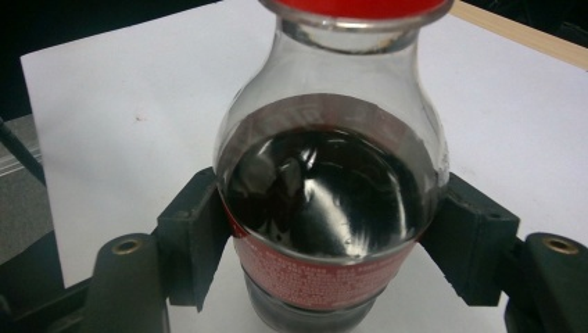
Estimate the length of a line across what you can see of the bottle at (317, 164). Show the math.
True size ≈ 6.4 cm
Edge pixels: (214, 162), (447, 167)
Apparent size = √((447 − 214)² + (167 − 162)²) = 233 px
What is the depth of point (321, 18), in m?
0.052
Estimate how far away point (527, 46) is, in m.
0.353
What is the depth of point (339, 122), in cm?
6.9
